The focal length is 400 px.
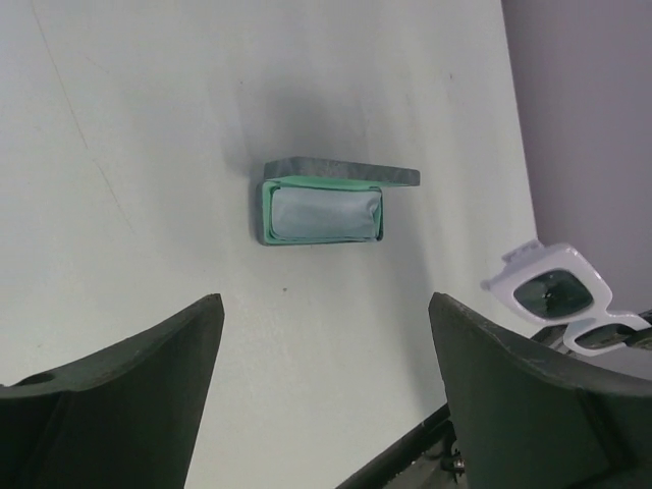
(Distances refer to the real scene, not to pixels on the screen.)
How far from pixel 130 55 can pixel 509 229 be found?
605mm

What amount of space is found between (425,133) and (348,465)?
1.458 ft

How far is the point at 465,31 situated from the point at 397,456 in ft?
2.074

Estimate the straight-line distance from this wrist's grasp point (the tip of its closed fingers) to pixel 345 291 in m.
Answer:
0.329

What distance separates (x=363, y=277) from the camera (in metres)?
0.491

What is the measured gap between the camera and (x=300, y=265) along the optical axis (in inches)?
17.31

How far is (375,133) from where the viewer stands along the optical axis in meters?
0.503

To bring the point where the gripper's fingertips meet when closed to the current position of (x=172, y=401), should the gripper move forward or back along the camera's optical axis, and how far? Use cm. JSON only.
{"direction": "back", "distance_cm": 4.9}

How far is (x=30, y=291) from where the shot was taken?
301 millimetres

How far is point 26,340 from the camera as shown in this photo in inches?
11.80

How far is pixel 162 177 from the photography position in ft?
1.171

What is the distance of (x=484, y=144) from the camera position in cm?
64.0

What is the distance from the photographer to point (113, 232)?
334 mm

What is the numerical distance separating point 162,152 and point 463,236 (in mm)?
438

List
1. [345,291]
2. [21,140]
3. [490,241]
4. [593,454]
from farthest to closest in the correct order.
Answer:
[490,241] → [345,291] → [21,140] → [593,454]

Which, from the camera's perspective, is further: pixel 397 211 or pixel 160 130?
pixel 397 211

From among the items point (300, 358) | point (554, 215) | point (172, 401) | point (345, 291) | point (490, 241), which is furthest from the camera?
point (554, 215)

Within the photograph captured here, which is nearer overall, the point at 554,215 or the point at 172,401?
the point at 172,401

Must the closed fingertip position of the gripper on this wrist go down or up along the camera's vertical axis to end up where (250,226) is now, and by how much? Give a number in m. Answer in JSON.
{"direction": "up", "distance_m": 0.039}

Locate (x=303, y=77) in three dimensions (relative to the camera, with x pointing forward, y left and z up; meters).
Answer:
(0.442, 0.029, 0.189)

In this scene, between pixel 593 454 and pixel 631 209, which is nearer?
pixel 593 454

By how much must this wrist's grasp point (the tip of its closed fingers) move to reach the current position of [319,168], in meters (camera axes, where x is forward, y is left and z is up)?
(0.206, 0.007, 0.088)

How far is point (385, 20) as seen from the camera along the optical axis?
20.23 inches

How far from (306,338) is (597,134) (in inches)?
24.22

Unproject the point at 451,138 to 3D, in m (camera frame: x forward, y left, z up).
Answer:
(0.591, -0.182, 0.163)

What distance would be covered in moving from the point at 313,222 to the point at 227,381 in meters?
0.188

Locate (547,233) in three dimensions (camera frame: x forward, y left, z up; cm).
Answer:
(78.8, -43.5, 2.8)
